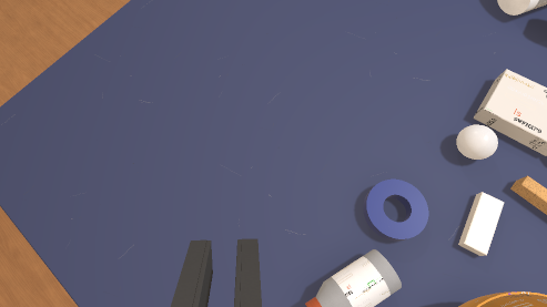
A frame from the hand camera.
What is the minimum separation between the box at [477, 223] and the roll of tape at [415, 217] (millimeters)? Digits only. 44
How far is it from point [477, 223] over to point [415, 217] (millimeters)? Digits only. 69
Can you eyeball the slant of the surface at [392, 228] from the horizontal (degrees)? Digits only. 0
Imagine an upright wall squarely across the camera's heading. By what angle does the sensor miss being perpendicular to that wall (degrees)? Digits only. 19
